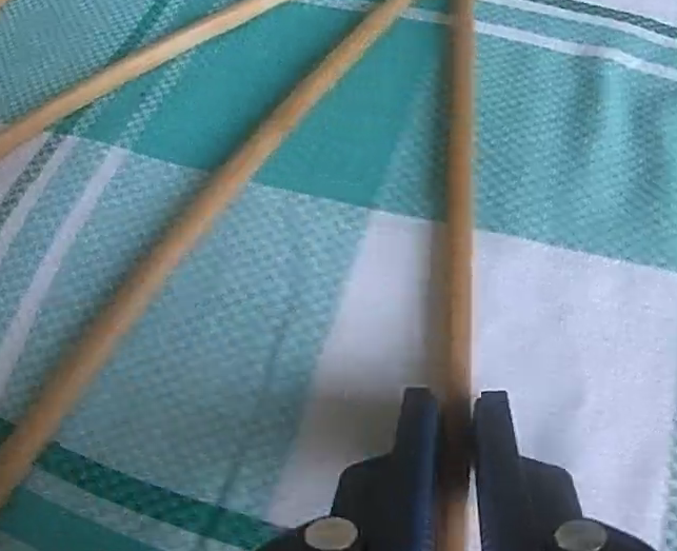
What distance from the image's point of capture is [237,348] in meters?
0.139

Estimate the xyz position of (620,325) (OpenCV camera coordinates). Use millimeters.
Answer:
(63, 12, 136)

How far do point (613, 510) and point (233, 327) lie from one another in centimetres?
8.9

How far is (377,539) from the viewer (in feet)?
0.273

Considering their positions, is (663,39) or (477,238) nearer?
(477,238)

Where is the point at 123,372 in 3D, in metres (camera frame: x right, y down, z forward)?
(-0.048, 0.021, 0.137)

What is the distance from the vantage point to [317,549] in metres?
0.078

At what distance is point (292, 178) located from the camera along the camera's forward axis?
16.0 centimetres

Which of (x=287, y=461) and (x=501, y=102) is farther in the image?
(x=501, y=102)

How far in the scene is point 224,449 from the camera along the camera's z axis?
0.128 metres

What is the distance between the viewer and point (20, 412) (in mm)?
133

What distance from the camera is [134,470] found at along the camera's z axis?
126 mm

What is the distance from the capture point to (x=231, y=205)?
0.156 metres

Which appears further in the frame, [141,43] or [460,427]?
[141,43]

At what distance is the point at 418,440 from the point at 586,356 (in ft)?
0.169

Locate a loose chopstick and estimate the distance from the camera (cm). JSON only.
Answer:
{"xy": [190, 224], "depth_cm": 15.3}

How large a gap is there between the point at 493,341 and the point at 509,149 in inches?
2.15

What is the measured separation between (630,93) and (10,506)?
0.196 meters
